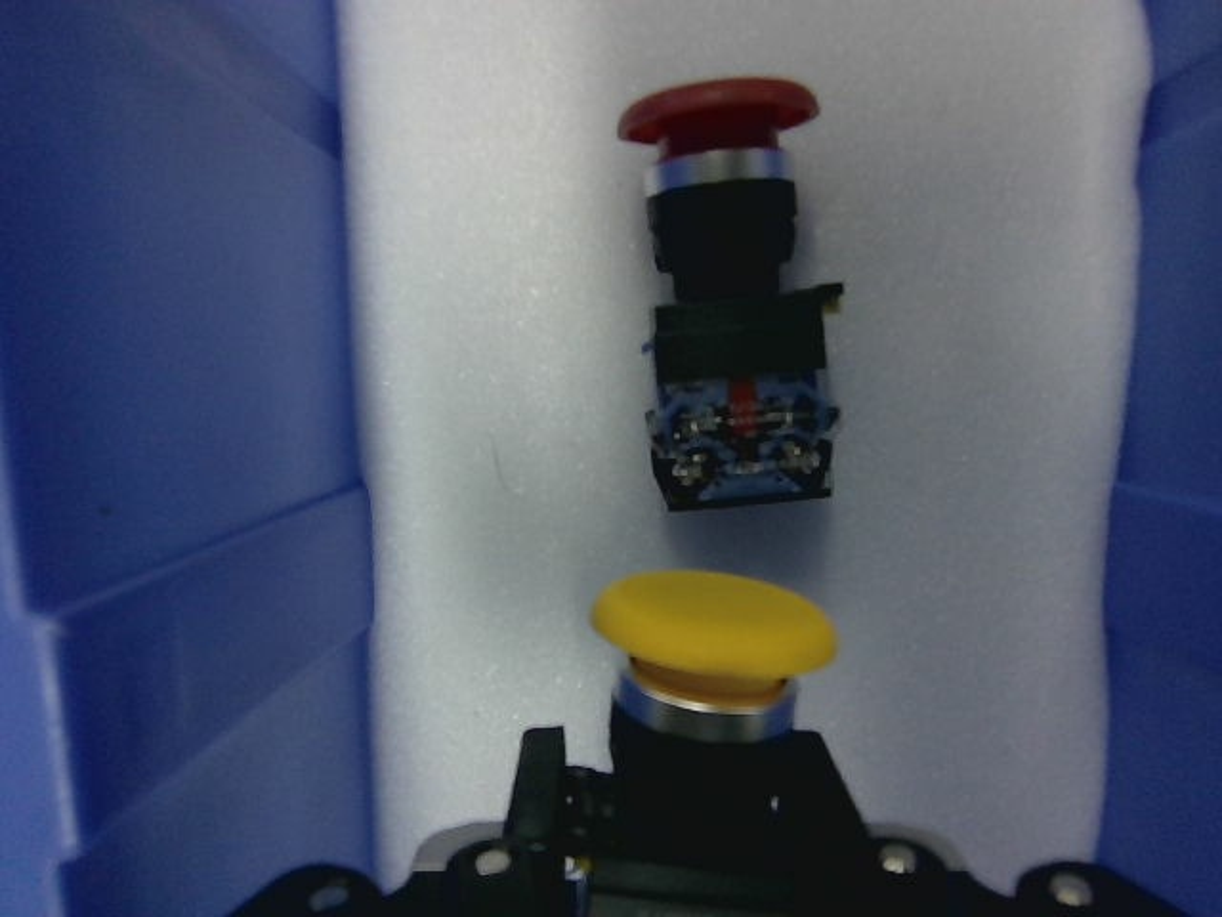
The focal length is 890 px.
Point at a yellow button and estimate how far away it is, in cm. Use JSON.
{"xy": [718, 625], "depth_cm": 14.2}
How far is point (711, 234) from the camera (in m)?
0.17
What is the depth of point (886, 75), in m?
0.19
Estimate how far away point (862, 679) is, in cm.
20.5
